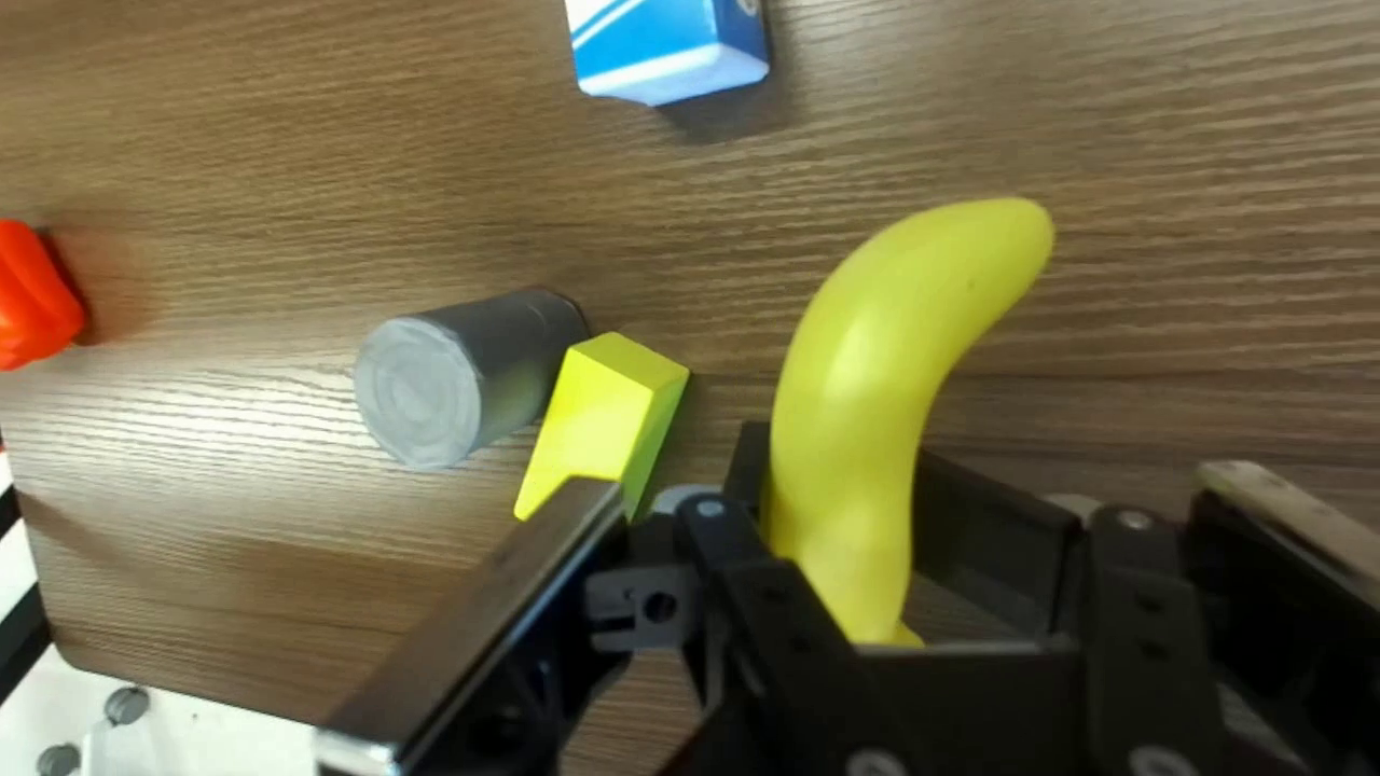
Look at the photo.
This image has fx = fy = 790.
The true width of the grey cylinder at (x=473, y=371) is 4.0 cm.
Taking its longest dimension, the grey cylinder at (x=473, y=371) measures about 5.8 cm.
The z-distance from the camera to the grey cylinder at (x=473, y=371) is 20.9 cm.
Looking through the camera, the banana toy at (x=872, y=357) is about 14.0 cm away.
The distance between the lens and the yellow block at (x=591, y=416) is 23.5 cm.
